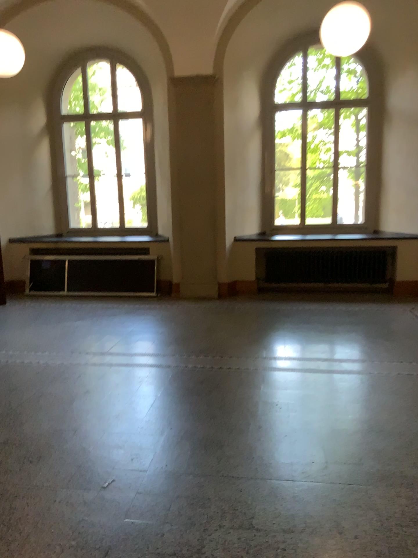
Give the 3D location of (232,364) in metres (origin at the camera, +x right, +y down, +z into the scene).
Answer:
(0.23, 0.83, 4.23)

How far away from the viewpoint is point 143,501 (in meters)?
2.31

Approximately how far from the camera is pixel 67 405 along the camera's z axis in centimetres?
340

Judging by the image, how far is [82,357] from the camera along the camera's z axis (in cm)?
444

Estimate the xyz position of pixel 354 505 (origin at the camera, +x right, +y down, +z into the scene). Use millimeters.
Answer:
(708, 1123, 2236)

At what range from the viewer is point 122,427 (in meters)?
3.06

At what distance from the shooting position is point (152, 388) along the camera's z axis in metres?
3.71

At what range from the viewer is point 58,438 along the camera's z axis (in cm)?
293

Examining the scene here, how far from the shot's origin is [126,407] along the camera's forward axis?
3355 millimetres

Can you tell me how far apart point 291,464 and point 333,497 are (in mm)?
332

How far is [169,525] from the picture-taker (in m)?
2.14

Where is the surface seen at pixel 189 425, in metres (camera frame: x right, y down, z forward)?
(-0.12, 1.01, 3.08)

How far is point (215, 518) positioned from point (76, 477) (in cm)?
82

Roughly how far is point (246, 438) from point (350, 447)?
2.05 feet

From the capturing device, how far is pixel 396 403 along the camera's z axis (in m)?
3.32
